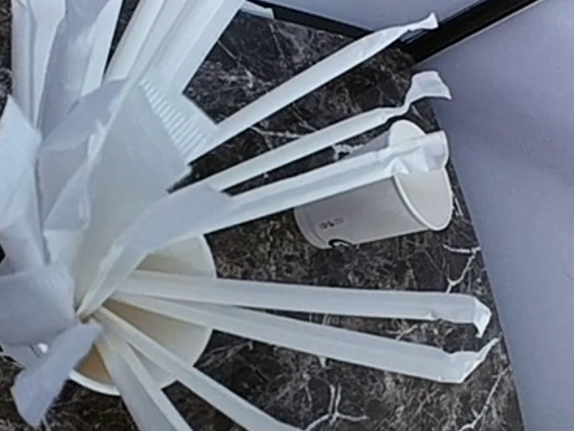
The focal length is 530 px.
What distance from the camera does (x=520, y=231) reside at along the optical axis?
0.750 metres

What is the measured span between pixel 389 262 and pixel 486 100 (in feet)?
1.229

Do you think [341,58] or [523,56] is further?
[523,56]

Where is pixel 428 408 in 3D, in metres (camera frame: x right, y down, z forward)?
(0.149, 0.198, 0.517)

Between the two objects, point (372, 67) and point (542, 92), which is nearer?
point (372, 67)

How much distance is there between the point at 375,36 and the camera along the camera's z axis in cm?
16.6

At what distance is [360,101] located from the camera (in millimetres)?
594

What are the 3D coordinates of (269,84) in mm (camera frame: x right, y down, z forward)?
(-15, -119, 480)

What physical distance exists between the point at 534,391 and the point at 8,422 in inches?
29.78

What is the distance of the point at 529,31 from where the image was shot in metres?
0.705

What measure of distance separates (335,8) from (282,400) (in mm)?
454

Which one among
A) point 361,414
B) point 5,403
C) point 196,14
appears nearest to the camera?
point 196,14

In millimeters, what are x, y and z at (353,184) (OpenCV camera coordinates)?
(26, -12, 207)

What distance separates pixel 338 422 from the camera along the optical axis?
41.6 cm

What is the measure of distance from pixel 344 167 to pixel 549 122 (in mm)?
628

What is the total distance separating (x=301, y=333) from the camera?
0.197m

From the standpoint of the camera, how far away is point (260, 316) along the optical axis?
20.7 centimetres

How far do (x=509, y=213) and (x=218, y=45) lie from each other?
525 mm

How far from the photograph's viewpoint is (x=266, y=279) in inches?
15.95

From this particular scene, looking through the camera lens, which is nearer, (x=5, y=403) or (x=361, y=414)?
(x=5, y=403)

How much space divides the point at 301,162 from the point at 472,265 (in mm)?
334

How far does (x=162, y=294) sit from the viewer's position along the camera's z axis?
20.5 centimetres

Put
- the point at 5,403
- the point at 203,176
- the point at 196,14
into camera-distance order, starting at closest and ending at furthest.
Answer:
the point at 196,14
the point at 5,403
the point at 203,176
